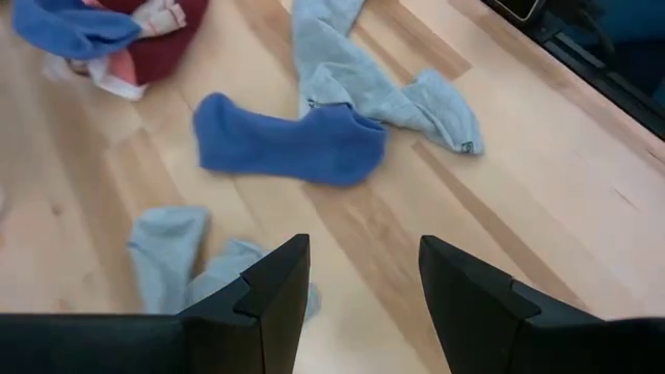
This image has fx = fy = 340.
Query: Range to the surface at [389, 44] in inches? A rough figure will do. Reply in plain English.
Result: Seen from the camera, the surface at [389, 44] lies at a depth of 12 inches.
Query: The surface at [59, 22] — depth in inches? A rough figure will do. Reply in plain English.
Result: The estimated depth of the surface at [59, 22] from the camera is 10 inches.
Query: Find the depth of the surface at [552, 267]. Measure in inches. A rough figure will do. Reply in plain English.
Result: Seen from the camera, the surface at [552, 267] lies at a depth of 9 inches.
